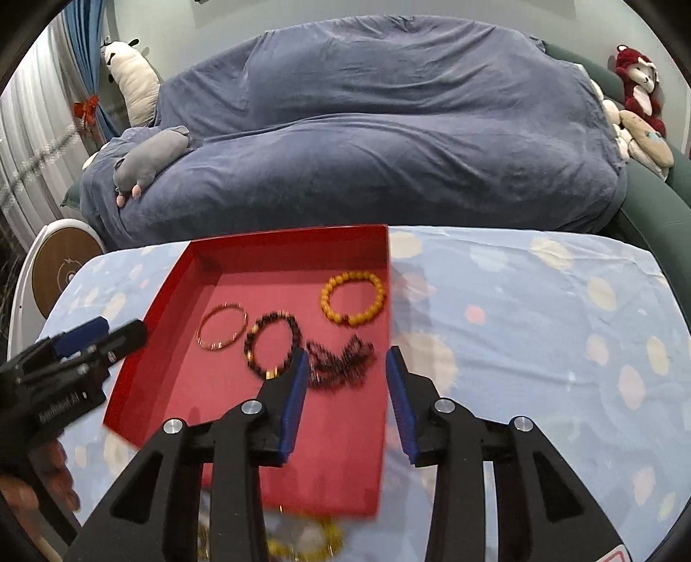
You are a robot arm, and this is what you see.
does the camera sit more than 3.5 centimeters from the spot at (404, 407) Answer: Yep
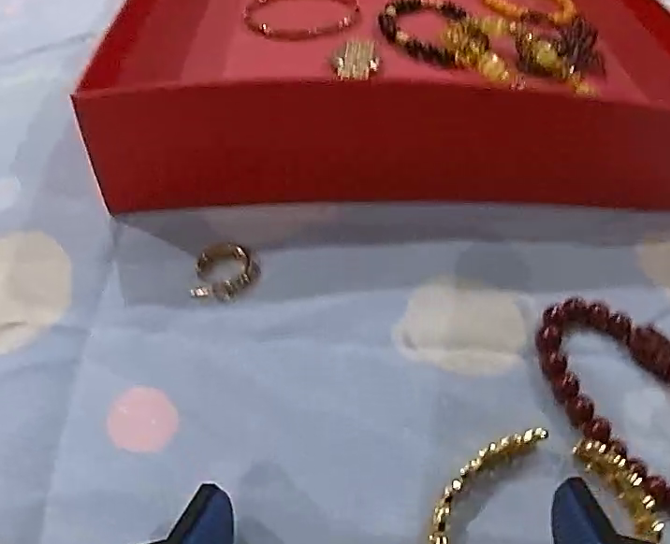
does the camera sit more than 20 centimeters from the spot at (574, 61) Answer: Yep
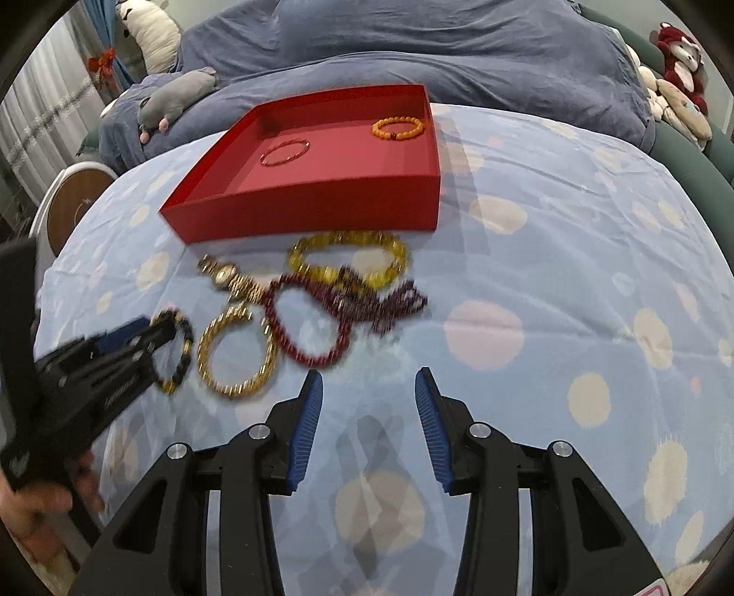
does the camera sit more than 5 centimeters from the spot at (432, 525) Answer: Yep
